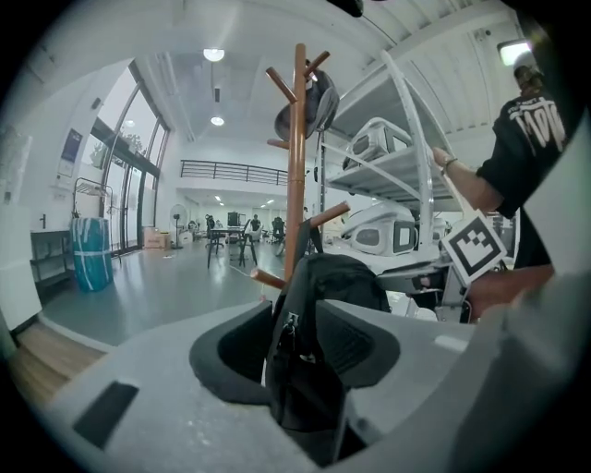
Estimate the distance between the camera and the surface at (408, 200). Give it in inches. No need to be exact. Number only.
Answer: 43
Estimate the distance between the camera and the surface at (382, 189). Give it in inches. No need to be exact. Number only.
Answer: 36
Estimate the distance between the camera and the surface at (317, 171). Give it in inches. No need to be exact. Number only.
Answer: 33
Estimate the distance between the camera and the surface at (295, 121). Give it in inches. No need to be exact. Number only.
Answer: 9
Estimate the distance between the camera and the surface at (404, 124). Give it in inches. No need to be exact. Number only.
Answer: 25
